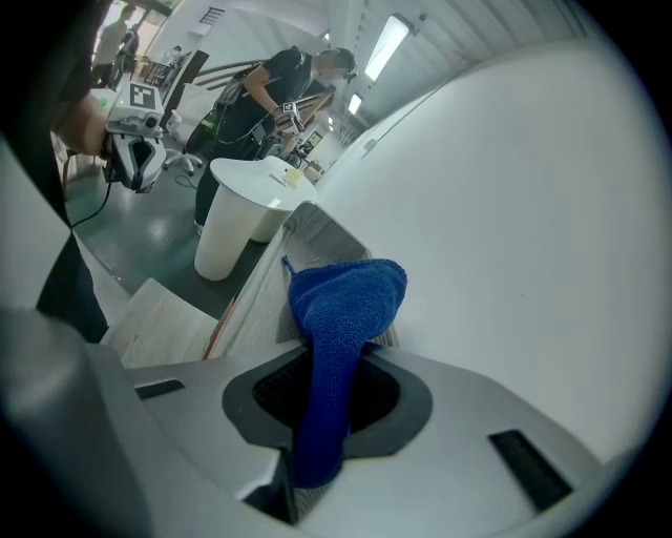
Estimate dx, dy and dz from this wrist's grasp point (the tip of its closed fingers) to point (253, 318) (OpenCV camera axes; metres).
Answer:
(-0.055, -0.009, 0.007)

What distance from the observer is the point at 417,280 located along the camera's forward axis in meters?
0.169

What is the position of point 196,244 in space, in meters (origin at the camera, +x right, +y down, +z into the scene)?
(-1.062, -0.150, 1.014)

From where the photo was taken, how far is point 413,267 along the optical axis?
0.606ft

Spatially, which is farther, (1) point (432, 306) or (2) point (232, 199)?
(2) point (232, 199)

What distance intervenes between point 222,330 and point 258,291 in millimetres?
46

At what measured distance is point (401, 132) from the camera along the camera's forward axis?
24.45 inches

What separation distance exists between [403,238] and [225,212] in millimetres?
820

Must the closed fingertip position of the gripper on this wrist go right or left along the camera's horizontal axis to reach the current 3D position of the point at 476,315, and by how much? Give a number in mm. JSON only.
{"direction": "right", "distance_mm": 124}

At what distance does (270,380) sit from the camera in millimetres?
60

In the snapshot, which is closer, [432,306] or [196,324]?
[432,306]

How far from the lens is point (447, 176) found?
0.713 ft

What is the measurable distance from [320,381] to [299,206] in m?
0.201

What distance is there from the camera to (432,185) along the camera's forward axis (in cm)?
24.0

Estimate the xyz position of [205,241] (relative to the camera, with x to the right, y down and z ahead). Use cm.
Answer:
(-75.0, -13.2, 78.3)

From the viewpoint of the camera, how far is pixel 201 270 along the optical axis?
0.882 m

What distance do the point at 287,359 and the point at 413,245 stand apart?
0.668 ft

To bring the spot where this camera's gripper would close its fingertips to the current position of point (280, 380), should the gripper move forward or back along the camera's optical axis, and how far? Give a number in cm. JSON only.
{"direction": "back", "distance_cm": 4.1}

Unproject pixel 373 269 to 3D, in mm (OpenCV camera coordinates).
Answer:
(29, 4, 109)

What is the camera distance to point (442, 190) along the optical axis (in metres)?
0.212

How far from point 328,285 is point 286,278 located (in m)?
0.071

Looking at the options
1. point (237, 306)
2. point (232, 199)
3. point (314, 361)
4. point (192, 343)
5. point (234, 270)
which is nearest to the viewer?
point (314, 361)

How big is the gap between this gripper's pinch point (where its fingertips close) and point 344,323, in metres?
0.029

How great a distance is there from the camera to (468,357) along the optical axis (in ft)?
0.287

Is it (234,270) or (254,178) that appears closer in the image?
(254,178)

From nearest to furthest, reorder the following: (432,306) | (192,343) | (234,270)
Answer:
1. (432,306)
2. (192,343)
3. (234,270)
